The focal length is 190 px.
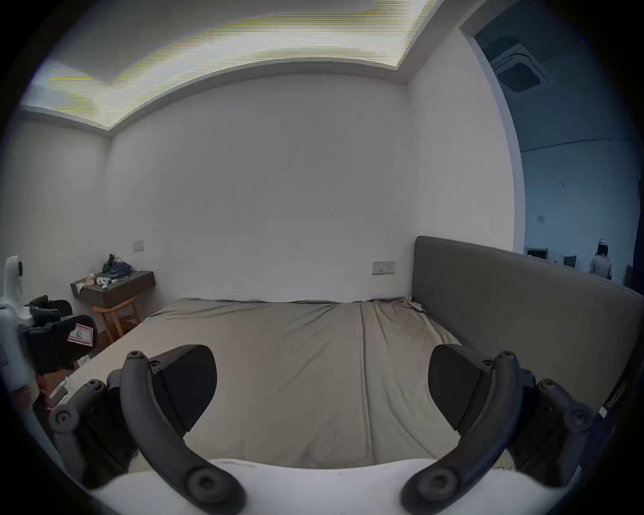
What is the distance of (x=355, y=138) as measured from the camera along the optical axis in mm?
1196

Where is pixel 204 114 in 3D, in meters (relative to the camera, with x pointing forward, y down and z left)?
(1.082, -1.195, 0.978)

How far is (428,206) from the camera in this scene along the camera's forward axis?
1207mm

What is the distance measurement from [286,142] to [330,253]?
866 mm

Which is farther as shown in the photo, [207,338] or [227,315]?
[227,315]

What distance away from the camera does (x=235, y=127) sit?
3.723ft

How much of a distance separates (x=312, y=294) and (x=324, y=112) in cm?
137.7

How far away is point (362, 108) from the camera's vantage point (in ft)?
3.760

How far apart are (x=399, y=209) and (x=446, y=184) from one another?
16.19 inches

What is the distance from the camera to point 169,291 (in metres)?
1.352

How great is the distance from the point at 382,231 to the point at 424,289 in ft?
1.684

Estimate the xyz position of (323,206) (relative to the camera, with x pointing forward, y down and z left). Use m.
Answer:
(1.286, -0.354, -0.011)

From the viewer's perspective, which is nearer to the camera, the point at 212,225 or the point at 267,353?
the point at 267,353

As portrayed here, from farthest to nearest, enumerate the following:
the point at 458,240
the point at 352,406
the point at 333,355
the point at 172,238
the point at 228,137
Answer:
the point at 172,238 → the point at 228,137 → the point at 458,240 → the point at 333,355 → the point at 352,406

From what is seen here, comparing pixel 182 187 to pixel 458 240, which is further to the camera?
pixel 182 187

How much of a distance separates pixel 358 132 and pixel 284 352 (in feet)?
4.851

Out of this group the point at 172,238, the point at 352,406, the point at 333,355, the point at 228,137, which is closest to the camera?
the point at 352,406

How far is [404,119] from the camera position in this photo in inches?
45.96

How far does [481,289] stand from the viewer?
2.165 ft

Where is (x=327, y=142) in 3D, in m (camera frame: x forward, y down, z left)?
(1.198, -0.817, -0.037)

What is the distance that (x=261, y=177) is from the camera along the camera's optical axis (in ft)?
4.023

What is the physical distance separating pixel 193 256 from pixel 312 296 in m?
1.006

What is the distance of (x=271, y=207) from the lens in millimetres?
1270
